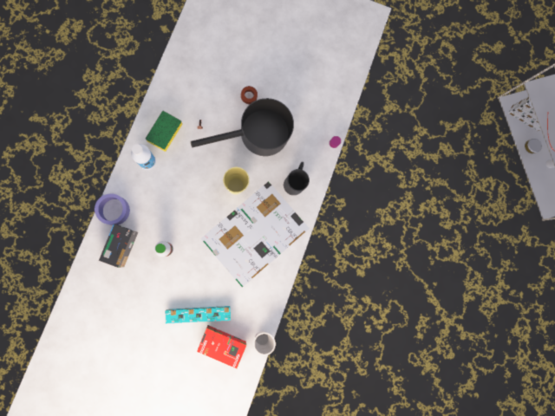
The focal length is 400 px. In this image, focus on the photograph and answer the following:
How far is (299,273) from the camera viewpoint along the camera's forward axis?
2.271 metres

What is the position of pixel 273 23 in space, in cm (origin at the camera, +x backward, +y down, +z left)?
(-142.8, -65.1, 1.5)

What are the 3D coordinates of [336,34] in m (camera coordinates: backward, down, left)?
(-1.451, -0.617, -0.206)

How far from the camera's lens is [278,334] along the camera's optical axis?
221.7 centimetres

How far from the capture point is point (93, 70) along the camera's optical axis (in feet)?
7.443

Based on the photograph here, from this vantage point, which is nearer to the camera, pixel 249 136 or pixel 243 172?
pixel 243 172

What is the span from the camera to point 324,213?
7.642 ft

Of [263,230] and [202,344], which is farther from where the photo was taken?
[263,230]

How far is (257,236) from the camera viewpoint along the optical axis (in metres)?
1.331

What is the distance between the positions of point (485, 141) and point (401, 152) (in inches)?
20.44

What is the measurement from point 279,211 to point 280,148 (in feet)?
0.676

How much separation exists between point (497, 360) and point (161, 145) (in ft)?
7.171

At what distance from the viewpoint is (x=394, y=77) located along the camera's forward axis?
248.1 centimetres

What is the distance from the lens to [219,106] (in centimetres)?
136.9

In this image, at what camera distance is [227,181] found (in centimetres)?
131.0

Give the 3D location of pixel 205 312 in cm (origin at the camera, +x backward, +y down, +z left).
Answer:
(-124.7, 32.7, 22.4)

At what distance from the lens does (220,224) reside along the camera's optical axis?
4.333ft

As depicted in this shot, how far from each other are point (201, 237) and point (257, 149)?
341 millimetres

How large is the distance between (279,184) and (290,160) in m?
0.090

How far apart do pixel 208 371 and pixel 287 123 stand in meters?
0.848
